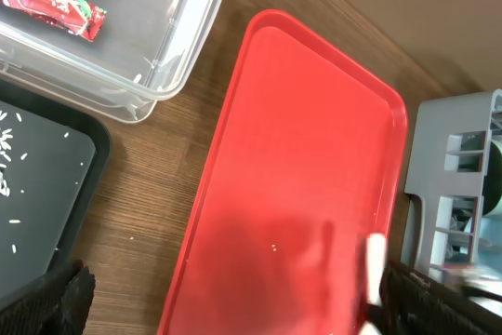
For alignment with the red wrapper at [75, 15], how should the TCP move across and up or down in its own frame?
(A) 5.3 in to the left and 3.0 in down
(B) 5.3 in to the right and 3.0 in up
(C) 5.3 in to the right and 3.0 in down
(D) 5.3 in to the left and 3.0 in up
(D)
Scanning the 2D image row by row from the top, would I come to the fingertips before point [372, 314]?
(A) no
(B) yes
(B)
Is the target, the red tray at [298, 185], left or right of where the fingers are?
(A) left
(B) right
(B)
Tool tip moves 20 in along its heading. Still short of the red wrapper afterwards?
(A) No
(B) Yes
(A)
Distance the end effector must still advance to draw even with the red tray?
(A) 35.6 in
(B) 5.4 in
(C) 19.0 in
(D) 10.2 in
(D)
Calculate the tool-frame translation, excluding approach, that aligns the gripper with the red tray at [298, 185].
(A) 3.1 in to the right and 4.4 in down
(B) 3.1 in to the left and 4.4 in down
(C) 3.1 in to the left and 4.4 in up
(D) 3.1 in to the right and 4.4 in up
(A)
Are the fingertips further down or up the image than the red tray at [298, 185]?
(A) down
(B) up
(A)
